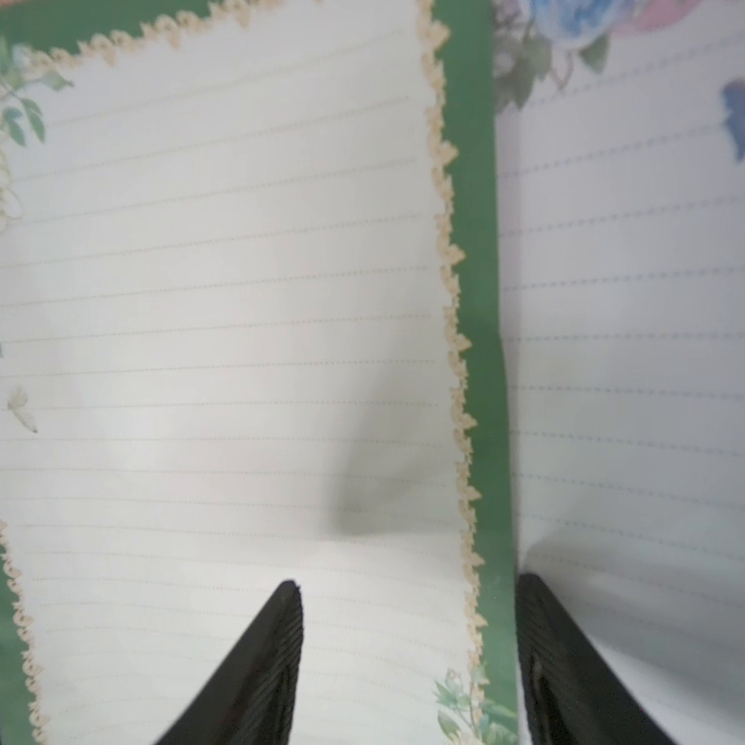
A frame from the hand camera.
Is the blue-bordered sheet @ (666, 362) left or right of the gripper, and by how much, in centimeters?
4.5 centimeters right

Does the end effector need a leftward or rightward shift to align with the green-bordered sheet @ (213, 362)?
Left

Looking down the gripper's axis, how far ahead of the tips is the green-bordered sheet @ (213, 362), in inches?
Approx. 1.0 inches

